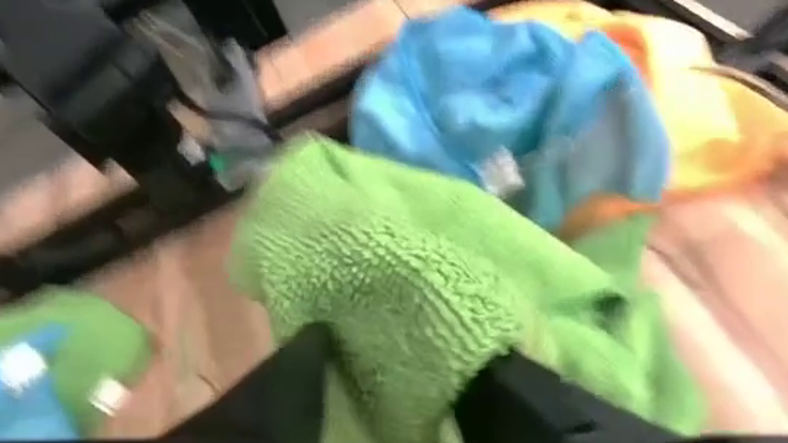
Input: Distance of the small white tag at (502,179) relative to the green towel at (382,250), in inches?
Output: roughly 7.2 in
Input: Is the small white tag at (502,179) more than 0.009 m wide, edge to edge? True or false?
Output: true
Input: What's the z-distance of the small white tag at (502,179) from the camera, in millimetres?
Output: roughly 254 mm
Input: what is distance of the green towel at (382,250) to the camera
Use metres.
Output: roughly 0.093 m
